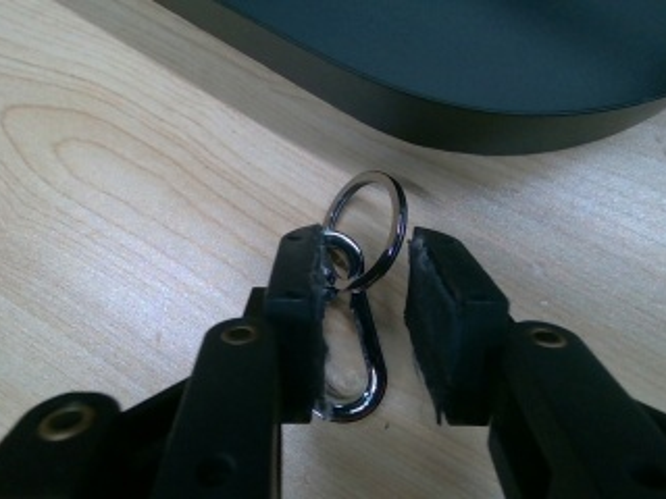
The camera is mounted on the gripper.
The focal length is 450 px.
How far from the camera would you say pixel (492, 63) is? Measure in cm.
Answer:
I'd say 12.0 cm.
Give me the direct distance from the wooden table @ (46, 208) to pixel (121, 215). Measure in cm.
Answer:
Straight line: 2.4 cm.
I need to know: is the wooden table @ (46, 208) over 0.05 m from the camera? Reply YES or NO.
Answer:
YES
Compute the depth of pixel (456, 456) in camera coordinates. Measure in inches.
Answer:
Pixel (456, 456) sits about 4.5 in away.
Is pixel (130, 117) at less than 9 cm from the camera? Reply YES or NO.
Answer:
NO
